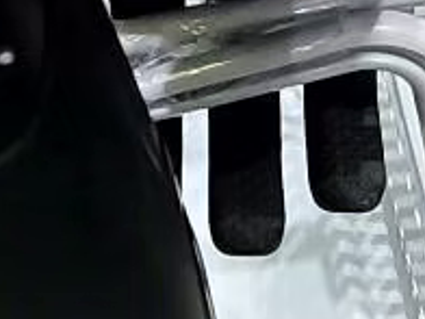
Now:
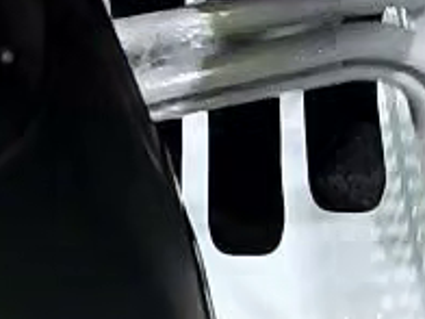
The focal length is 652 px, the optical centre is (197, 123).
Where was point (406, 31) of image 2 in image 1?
moved
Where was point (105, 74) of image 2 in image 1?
on the gripper
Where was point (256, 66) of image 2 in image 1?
moved
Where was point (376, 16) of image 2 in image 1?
moved
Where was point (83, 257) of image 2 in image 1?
on the gripper
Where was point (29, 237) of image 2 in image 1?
on the gripper
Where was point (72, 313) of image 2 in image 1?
on the gripper
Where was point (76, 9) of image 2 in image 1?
on the gripper
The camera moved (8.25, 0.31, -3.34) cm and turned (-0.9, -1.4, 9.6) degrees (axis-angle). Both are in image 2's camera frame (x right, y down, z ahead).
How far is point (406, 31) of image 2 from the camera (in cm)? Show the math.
In image 1: it moved, so can't triangulate
Estimated depth ≈ 9.9 cm
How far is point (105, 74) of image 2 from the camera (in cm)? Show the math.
In image 1: it moves with the camera, so can't triangulate
Estimated depth ≈ 6.3 cm
